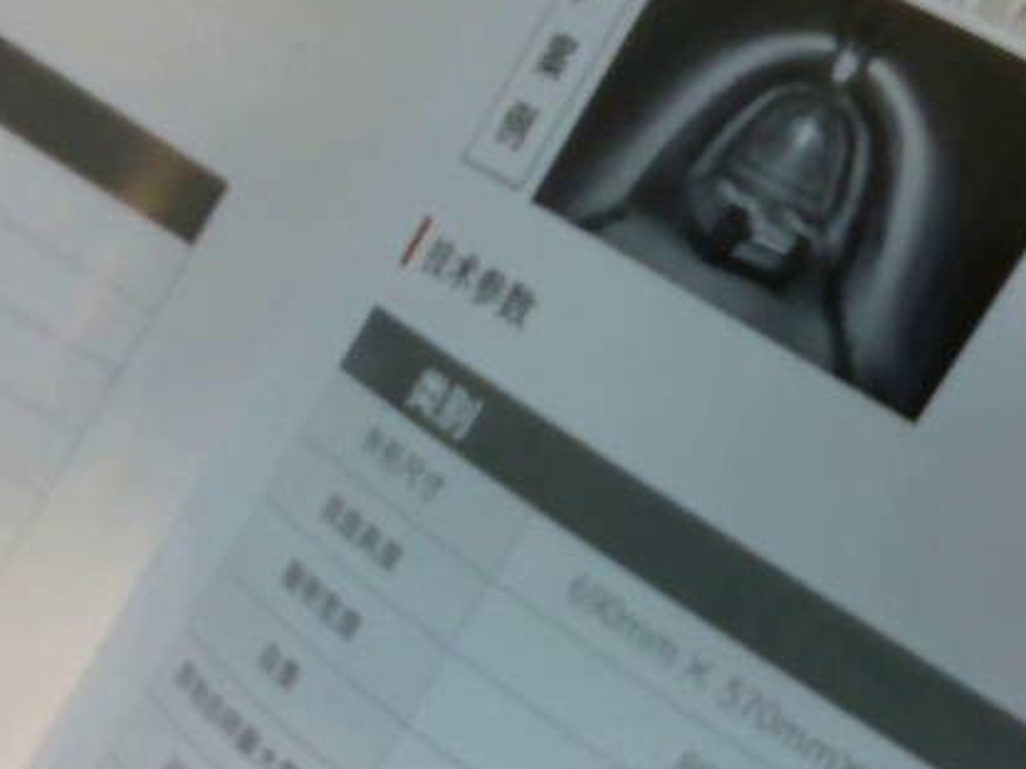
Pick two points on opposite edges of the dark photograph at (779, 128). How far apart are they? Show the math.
Actual size: about 4.4 cm
Endpoints: (629, 41), (1014, 265)
Apparent size = sqrt((1014 - 629)^2 + (265 - 41)^2) = 445 px
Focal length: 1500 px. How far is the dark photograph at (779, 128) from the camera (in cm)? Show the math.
Depth = focal length * actual size / apparent size = 1500 * 4.4 / 445 = 14.8 cm
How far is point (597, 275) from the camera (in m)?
0.14
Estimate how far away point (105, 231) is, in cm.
16.2
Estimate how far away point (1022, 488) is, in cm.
12.9
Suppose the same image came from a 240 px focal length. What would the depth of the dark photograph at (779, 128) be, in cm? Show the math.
Depth = focal length * actual size / apparent size = 240 * 4.4 / 445 = 2.4 cm
